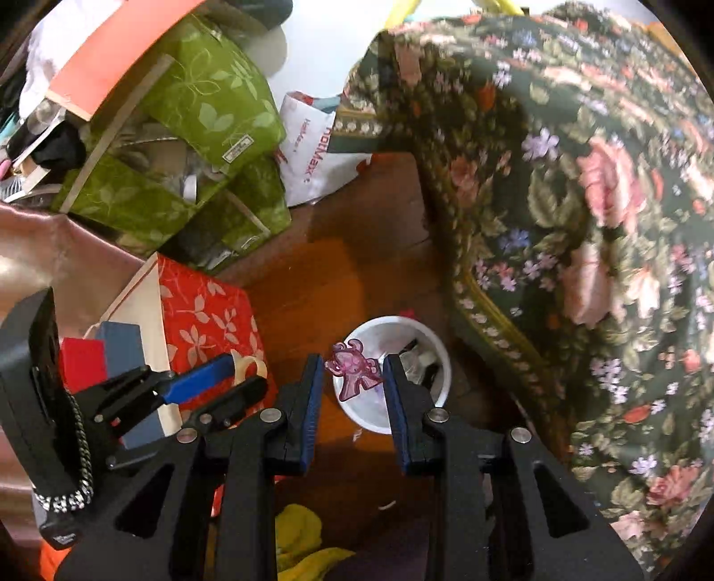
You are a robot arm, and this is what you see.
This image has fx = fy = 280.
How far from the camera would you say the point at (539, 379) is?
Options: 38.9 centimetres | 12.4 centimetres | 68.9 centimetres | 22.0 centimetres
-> 22.0 centimetres
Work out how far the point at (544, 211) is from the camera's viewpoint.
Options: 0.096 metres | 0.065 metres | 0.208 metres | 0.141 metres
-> 0.141 metres
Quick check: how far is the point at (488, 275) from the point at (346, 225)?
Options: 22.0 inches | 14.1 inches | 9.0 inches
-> 22.0 inches
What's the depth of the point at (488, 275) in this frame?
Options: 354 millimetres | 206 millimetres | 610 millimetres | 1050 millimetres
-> 206 millimetres
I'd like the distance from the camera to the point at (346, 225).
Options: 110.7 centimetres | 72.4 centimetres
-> 72.4 centimetres
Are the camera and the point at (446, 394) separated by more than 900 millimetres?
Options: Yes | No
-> No
